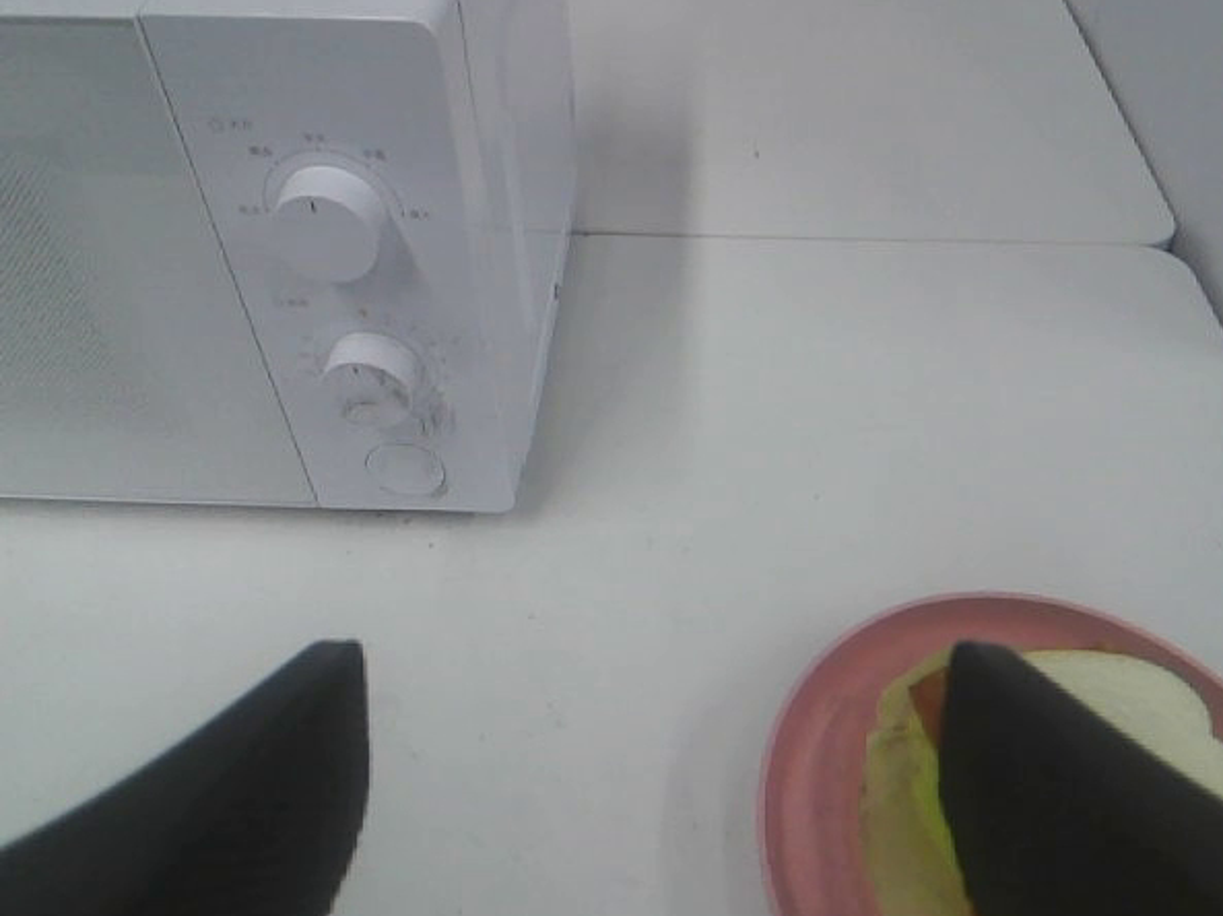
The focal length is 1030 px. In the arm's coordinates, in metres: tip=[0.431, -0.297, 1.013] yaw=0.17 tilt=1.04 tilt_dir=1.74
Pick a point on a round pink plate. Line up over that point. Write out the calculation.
Round pink plate: at (813, 712)
Going straight down, the gripper lands: below the picture
Gap right in the picture ≈ 0.067 m
Gap up in the picture ≈ 0.125 m
Picture right, in the arm's axes = (cos(yaw), sin(yaw)) = (cos(0.17), sin(0.17)) = (0.986, 0.169)
Picture up, in the arm's axes = (-sin(yaw), cos(yaw)) = (-0.169, 0.986)
Move = gap right × picture right + gap up × picture up = 0.067 × (0.986, 0.169) + 0.125 × (-0.169, 0.986) = (0.045, 0.135) m
Target = tip + move = (0.431, -0.297) + (0.045, 0.135) = (0.476, -0.162) m
Distance to move = √(0.045² + 0.135²) = 0.142 m
Lined up already (within 0.02 m)? 0.142 ≥ 0.02, so no
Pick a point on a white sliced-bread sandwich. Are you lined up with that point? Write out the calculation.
White sliced-bread sandwich: at (1127, 704)
Going straight down, the gripper lands: below the picture
Gap right in the picture ≈ 0.176 m
Gap up in the picture ≈ 0.112 m
Picture right, in the arm's axes = (cos(yaw), sin(yaw)) = (cos(0.17), sin(0.17)) = (0.986, 0.169)
Picture up, in the arm's axes = (-sin(yaw), cos(yaw)) = (-0.169, 0.986)
Move = gap right × picture right + gap up × picture up = 0.176 × (0.986, 0.169) + 0.112 × (-0.169, 0.986) = (0.155, 0.140) m
Target = tip + move = (0.431, -0.297) + (0.155, 0.140) = (0.586, -0.157) m
Distance to move = √(0.155² + 0.140²) = 0.209 m
Lined up (within 0.02 m)? 0.209 ≥ 0.02, so no
